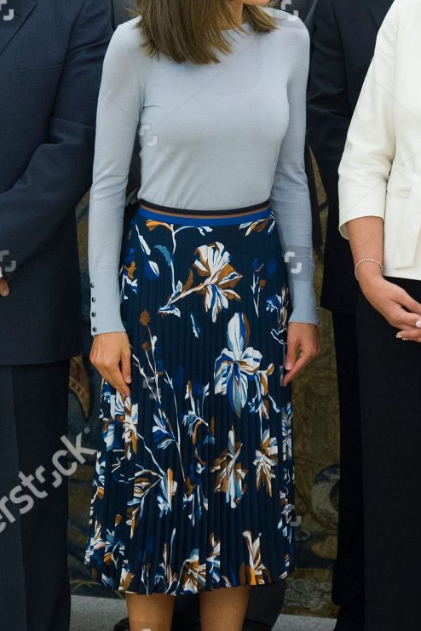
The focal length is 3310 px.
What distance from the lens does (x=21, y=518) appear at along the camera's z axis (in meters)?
7.53

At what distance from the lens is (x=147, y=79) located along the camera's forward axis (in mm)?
7182

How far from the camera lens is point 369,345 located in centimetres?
692

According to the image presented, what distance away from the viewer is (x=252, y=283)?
7203 mm

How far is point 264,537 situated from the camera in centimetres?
723

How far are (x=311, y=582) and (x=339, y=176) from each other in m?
3.04

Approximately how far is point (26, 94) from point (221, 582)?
1253mm

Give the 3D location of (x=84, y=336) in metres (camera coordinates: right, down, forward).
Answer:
(-0.38, 0.06, 9.96)

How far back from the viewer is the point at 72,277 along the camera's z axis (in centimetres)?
778

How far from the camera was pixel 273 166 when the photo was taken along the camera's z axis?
7342mm

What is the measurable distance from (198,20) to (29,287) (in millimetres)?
853

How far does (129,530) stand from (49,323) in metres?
0.66

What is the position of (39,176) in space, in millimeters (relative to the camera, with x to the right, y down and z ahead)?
(-384, -312, 7453)

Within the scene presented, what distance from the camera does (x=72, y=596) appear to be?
9.50 metres

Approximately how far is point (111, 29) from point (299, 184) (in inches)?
28.9

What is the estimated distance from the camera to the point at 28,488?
754 centimetres

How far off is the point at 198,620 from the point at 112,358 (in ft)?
4.42

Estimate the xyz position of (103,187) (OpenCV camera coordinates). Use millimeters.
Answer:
(-234, -279, 7243)
